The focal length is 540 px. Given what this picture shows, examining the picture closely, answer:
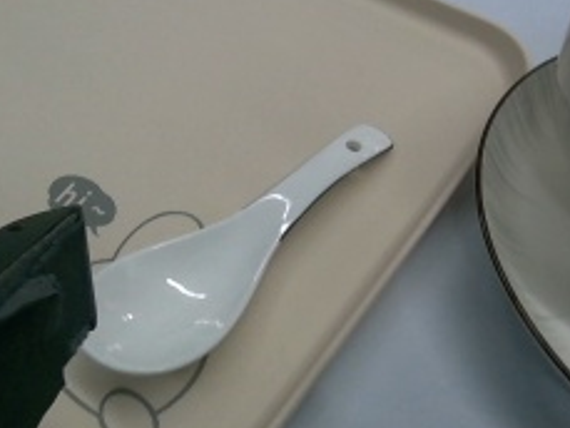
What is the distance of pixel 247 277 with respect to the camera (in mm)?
180

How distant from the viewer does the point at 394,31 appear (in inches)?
10.23

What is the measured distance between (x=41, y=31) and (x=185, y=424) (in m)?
0.21

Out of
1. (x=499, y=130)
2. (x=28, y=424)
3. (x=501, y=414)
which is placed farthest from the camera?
(x=499, y=130)

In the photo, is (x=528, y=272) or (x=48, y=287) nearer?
(x=48, y=287)

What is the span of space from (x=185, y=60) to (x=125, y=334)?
0.454 feet

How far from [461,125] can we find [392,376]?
0.11 metres

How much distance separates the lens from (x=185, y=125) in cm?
23.1

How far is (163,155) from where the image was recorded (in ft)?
0.73

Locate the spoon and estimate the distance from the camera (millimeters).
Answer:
(207,267), 182 millimeters

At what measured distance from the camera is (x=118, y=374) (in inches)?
6.84

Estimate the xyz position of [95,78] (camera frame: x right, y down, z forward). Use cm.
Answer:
(-8.7, -6.2, 24.9)

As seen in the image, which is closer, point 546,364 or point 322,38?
point 546,364

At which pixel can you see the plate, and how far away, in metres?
[556, 255], 0.184 metres

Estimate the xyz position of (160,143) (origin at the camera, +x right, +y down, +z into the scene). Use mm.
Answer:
(-52, -30, 226)

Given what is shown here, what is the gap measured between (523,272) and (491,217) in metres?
0.02

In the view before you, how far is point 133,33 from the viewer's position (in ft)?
0.87

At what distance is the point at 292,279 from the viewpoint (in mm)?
189

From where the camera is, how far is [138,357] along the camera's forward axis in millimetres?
162
